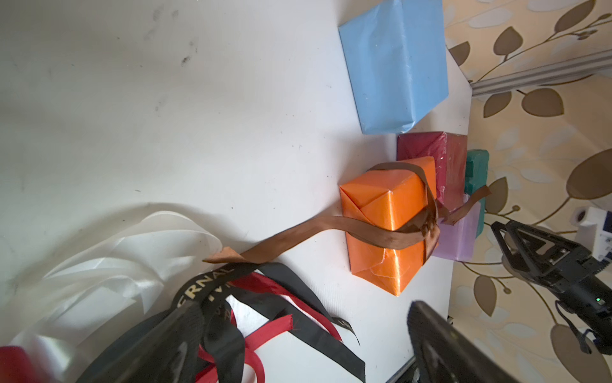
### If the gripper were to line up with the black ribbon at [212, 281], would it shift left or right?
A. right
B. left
B

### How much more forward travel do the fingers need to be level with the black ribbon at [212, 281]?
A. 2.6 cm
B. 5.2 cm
B

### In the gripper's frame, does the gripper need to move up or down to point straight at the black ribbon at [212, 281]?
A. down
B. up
A

